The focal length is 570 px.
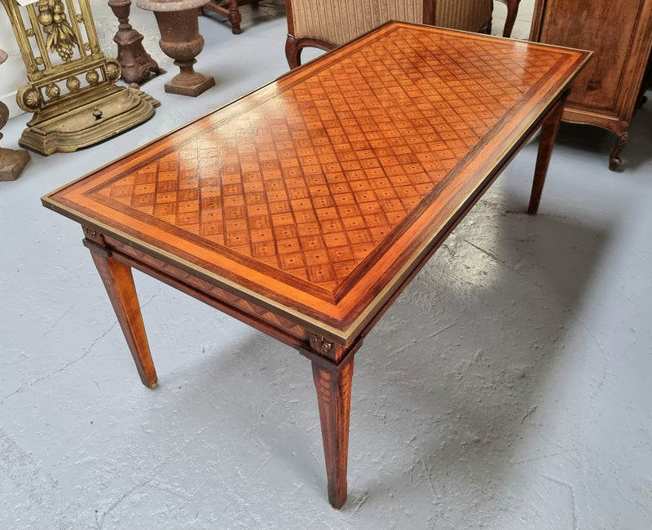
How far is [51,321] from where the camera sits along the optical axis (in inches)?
78.2

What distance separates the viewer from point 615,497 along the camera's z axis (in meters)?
1.42

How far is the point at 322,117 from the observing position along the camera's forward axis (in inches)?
66.0

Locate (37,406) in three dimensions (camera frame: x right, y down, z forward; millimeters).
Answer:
(-855, 420, 1698)

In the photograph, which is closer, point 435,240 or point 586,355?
point 435,240

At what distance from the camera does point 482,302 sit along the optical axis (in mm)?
1995

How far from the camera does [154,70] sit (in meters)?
3.77

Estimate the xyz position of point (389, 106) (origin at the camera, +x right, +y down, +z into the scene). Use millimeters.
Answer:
(194, -480, 1733)

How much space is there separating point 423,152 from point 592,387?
869mm

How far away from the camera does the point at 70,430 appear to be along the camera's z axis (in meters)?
1.63

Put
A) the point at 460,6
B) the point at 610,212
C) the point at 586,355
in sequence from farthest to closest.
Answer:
1. the point at 460,6
2. the point at 610,212
3. the point at 586,355

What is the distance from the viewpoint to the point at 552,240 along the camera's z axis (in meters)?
2.26

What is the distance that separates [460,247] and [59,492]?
5.18ft

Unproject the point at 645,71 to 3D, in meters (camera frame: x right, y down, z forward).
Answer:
(1.43, -0.87, 2.57)

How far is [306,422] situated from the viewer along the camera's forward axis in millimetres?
1632

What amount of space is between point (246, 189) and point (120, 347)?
0.84 m

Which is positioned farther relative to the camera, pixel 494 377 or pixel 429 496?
pixel 494 377

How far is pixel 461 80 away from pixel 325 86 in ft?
1.46

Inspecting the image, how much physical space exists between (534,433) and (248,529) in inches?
31.6

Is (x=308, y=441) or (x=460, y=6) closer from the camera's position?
(x=308, y=441)

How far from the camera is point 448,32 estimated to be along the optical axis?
223cm

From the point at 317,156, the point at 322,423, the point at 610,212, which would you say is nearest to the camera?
the point at 322,423

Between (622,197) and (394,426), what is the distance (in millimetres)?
1586
